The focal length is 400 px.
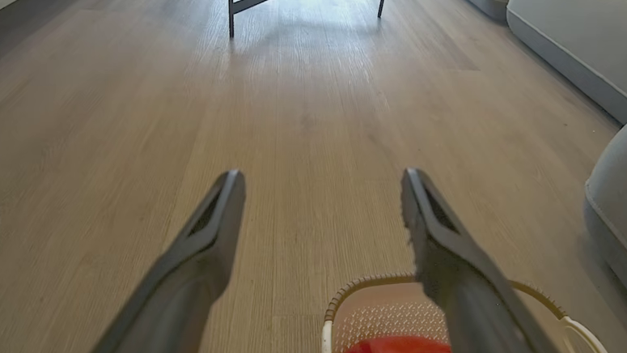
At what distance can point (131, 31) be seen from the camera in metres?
1.358

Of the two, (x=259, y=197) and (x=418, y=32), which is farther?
(x=418, y=32)

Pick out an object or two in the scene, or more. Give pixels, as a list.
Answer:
- basket [590,339]

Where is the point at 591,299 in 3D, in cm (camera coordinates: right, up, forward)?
(48.1, -21.5, 68.1)

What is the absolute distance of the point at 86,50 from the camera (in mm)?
1227

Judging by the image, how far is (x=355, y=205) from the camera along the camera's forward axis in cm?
81.4

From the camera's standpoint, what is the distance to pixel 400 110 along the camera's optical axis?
1.109 meters

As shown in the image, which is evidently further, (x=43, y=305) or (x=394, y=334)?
(x=43, y=305)

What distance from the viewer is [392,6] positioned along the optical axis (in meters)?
1.823

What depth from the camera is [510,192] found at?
34.55 inches

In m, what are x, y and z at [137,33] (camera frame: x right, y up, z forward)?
(-0.603, 0.489, 1.340)

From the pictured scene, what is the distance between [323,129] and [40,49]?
0.916m

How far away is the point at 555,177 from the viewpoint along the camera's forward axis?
3.065 ft

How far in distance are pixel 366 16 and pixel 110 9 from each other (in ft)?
3.364

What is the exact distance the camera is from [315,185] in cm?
85.1

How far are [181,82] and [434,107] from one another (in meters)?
0.732

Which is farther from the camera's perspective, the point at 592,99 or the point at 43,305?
the point at 592,99

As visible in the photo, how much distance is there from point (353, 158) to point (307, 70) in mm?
453
